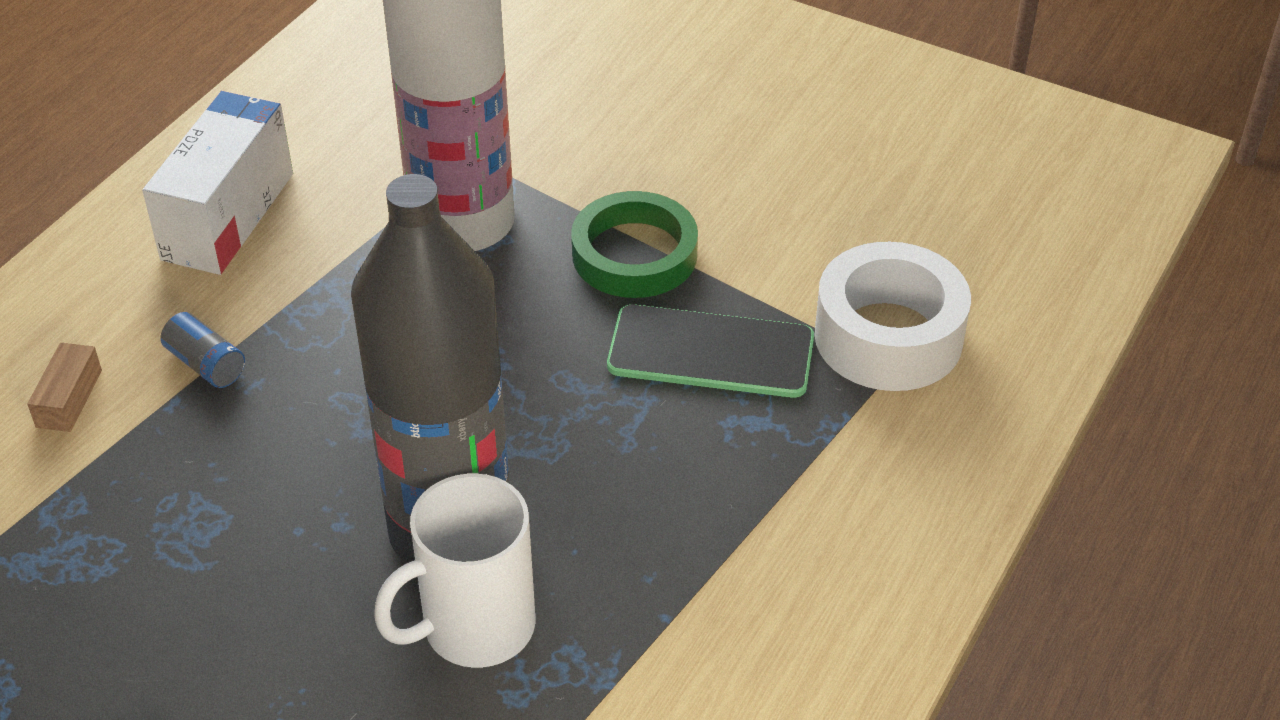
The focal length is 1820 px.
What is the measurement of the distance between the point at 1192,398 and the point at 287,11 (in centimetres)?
159.6

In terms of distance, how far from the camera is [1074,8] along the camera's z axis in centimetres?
306.0

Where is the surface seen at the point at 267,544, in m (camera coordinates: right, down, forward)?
(-0.261, 0.129, 1.277)

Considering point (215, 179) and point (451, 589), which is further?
point (215, 179)

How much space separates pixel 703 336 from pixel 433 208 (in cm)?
39.0

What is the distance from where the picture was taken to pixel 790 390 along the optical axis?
137.0cm

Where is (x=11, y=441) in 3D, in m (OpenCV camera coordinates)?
(-0.464, 0.060, 1.345)

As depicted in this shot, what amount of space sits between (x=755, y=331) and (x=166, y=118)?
66.87 inches

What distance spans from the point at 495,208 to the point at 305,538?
334mm

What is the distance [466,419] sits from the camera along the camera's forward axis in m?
1.15

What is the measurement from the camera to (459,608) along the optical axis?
1.16 m

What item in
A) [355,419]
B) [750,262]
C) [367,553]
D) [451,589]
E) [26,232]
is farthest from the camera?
[26,232]

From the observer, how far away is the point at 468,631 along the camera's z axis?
1.18 meters

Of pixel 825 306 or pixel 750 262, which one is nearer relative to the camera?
pixel 825 306

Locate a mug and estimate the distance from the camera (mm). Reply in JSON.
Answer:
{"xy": [467, 594], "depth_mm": 1148}

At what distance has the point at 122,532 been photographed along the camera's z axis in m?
1.28

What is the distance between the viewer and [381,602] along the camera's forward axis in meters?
1.15

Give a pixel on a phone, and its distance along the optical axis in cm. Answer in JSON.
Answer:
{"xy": [711, 350], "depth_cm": 139.8}

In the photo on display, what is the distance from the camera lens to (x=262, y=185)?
4.935 ft
